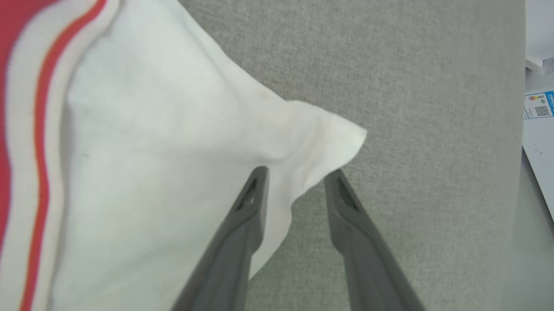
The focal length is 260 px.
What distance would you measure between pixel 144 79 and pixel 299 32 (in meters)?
0.075

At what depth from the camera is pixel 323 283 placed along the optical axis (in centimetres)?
13.3

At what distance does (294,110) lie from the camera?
0.424 feet

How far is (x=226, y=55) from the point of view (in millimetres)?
116

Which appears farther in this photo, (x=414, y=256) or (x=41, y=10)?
(x=414, y=256)

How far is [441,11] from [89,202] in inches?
8.92

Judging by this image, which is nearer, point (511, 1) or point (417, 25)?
point (417, 25)

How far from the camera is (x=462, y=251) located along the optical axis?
17.1 cm

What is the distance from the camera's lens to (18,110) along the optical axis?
0.090 metres

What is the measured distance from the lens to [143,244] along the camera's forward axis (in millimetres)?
111

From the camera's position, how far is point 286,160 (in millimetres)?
130

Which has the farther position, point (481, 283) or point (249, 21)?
point (481, 283)

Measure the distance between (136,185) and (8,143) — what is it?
0.141ft

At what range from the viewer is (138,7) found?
10.4 centimetres

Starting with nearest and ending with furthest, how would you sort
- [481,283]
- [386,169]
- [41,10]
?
[41,10] → [386,169] → [481,283]

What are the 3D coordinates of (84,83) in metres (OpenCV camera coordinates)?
(-0.071, -0.026, 0.097)

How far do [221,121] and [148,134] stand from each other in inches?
1.18

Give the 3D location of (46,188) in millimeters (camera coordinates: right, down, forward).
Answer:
(-81, 12, 92)

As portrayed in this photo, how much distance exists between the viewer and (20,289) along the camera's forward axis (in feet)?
0.296

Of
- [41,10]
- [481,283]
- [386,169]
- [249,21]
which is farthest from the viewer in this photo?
[481,283]

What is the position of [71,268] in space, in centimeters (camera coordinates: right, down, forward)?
(-7.7, 4.3, 9.8)

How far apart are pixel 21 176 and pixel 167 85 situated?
6.0 centimetres

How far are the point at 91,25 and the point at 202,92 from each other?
1.78 inches
